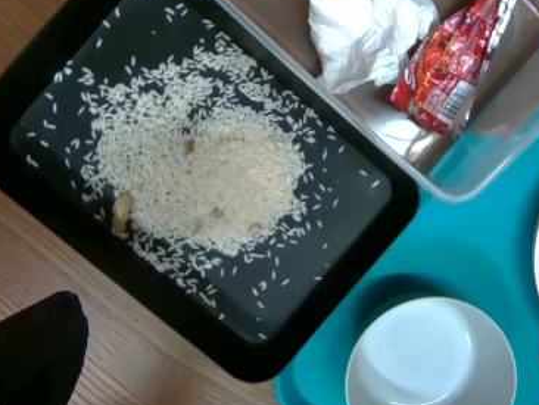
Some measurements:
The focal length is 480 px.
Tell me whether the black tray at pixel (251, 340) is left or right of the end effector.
left
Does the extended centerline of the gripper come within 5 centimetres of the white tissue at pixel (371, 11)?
Yes
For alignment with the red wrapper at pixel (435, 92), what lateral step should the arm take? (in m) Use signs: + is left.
-0.080
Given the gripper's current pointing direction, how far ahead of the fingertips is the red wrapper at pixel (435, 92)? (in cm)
24.1
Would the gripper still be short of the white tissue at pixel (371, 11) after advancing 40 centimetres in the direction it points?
No
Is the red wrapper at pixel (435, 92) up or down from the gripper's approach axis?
down
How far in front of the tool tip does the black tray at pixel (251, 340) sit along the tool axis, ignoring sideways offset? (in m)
0.193
